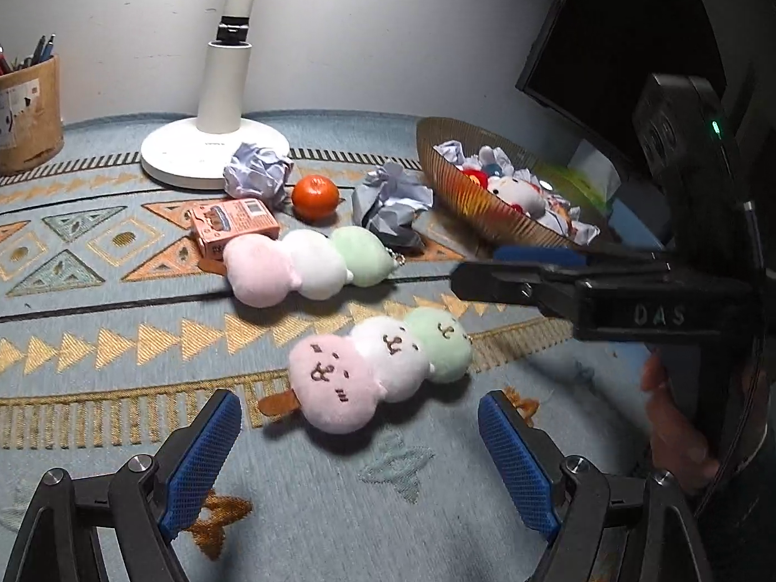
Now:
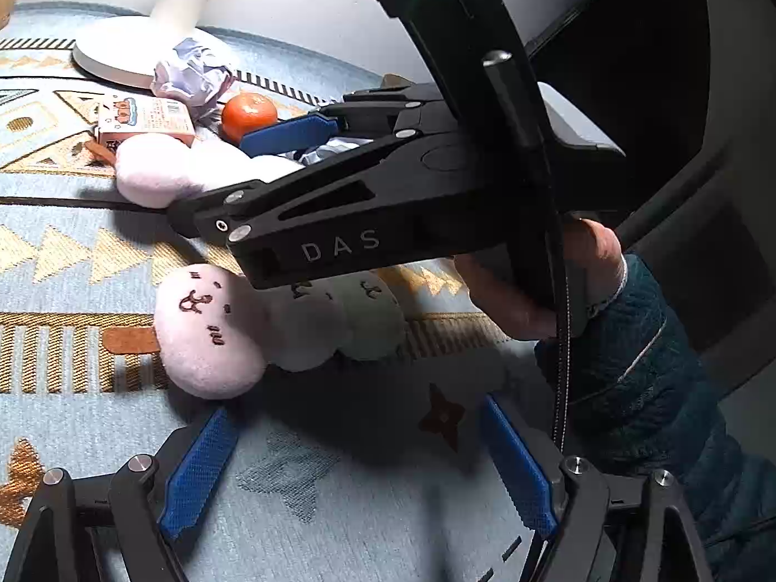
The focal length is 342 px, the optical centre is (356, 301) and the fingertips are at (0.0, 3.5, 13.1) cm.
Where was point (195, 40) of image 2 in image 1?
[249, 144]
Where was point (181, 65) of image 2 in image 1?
[245, 170]
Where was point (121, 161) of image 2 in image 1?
[231, 263]
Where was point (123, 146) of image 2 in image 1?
[227, 250]
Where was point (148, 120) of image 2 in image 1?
[238, 223]
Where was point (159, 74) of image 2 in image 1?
[229, 179]
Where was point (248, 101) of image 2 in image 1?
[310, 184]
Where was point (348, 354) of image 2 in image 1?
[433, 380]
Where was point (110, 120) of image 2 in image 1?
[208, 230]
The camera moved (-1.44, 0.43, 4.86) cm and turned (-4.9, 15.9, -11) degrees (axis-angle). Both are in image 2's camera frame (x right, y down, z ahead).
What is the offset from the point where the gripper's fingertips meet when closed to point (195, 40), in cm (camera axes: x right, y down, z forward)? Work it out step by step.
In image 1: (249, 144)
Lens distortion: too large to triangulate
Depth ≈ 15.4 cm
Right of the camera ≈ -10.4 cm
Down from the camera ≈ -16.8 cm
From the fingertips = (right, down, depth) - fingertips = (-10.4, -16.8, 15.4) - (0.0, 3.5, 13.1) = (-10.4, -20.3, 2.3) cm
Between the fingers? no
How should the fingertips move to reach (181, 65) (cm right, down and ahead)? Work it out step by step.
In image 1: (245, 170)
Lens distortion: too large to triangulate
Depth ≈ 14.9 cm
Right of the camera ≈ -10.6 cm
Down from the camera ≈ -14.2 cm
From the fingertips = (right, down, depth) - fingertips = (-10.6, -14.2, 14.9) - (0.0, 3.5, 13.1) = (-10.6, -17.7, 1.8) cm
Between the fingers? no
